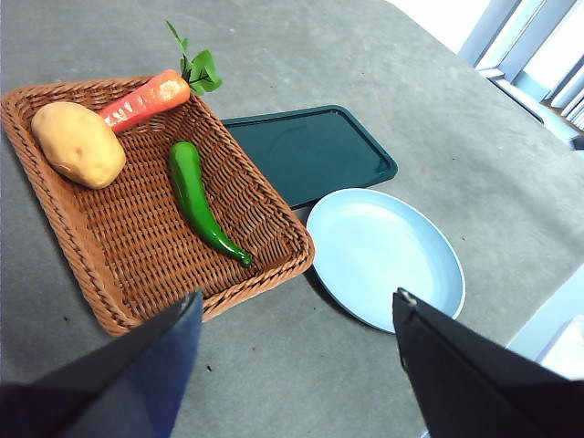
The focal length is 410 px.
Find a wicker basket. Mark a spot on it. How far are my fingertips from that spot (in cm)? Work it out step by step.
Where the fingertips would meet: at (298, 303), depth ≈ 13.3 cm
Wicker basket: at (72, 243), depth ≈ 31.2 cm
Forward = object depth − fingertip depth = 31.2 − 13.3 = 17.9 cm
Right of the fingertips ≈ -16.9 cm
Down from the fingertips ≈ -0.9 cm
Total distance = √(forward² + right² + down²) = √(17.9² + (-16.9)² + (-0.9)²) = 24.6 cm
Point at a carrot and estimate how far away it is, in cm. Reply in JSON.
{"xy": [144, 99], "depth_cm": 43.4}
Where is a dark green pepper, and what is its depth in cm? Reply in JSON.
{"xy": [198, 198], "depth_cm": 41.3}
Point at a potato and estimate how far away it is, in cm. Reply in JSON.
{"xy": [76, 144], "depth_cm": 36.9}
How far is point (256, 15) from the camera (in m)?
0.788
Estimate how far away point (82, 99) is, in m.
0.426
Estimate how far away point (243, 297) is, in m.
0.333
